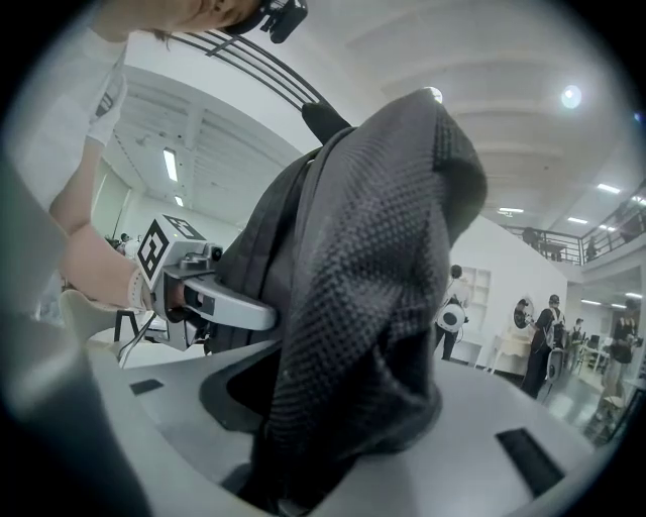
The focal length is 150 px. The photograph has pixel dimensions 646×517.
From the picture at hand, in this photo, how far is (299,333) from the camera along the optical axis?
0.201 ft

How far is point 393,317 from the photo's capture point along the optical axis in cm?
6.2

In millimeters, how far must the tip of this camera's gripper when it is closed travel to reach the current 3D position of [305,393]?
54

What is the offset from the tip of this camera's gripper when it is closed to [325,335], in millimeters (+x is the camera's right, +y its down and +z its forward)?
(8, -23, -48)

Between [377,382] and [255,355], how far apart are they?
59 millimetres

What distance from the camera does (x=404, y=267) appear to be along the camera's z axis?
6.3cm

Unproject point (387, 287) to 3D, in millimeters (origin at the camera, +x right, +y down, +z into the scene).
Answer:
(28, 12, 64)

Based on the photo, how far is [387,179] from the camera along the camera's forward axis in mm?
61

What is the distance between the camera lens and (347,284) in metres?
0.061

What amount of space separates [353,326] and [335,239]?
0.038m

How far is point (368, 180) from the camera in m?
0.065

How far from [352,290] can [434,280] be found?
0.125ft

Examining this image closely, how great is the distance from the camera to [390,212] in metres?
0.060

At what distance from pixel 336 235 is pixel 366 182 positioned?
0.030 m

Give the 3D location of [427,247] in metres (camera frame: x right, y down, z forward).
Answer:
(0.046, -0.006, 0.060)

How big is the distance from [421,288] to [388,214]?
0.036 meters

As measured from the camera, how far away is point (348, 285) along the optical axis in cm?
6.1

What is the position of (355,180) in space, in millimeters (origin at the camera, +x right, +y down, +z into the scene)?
(16, -39, 69)

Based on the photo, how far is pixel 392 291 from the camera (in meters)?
0.064

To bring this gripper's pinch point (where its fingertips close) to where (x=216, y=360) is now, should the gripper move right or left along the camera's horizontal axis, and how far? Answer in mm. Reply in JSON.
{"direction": "left", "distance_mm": 45}
